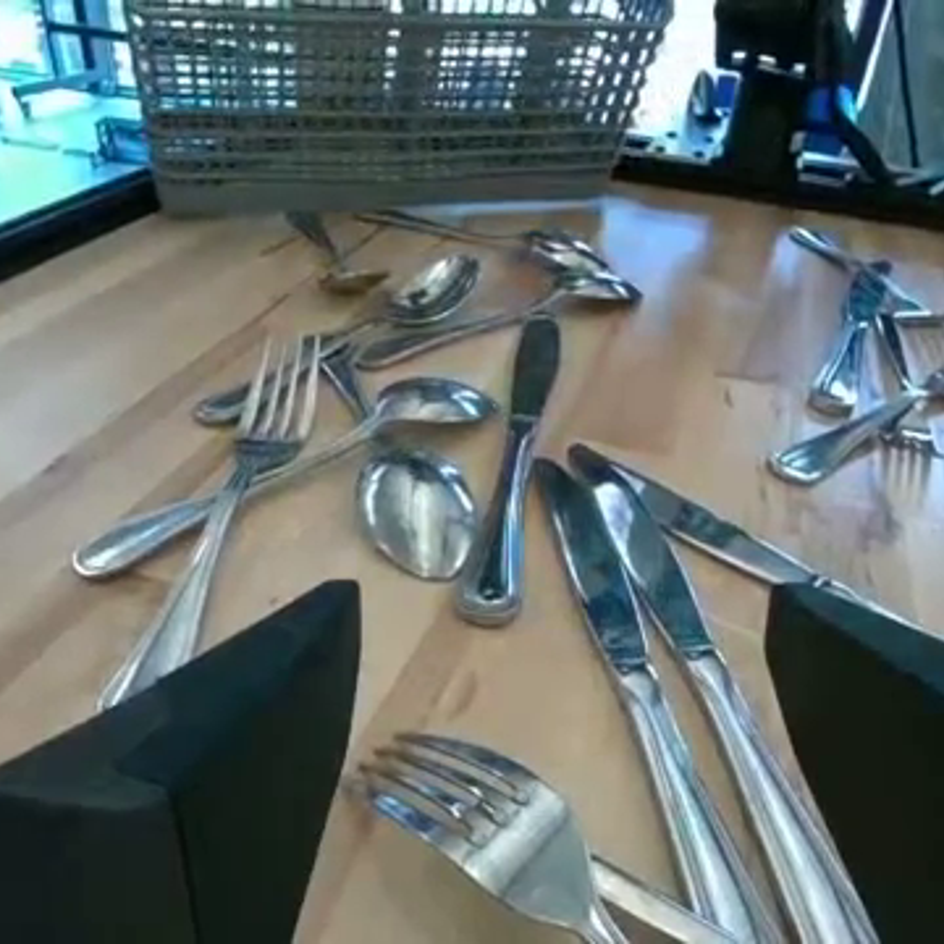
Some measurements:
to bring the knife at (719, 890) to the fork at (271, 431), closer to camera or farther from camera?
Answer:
Farther
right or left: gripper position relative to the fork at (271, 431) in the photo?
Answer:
Right
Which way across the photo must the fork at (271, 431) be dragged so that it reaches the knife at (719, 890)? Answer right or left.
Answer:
Right
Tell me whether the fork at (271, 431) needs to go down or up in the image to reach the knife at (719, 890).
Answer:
Down
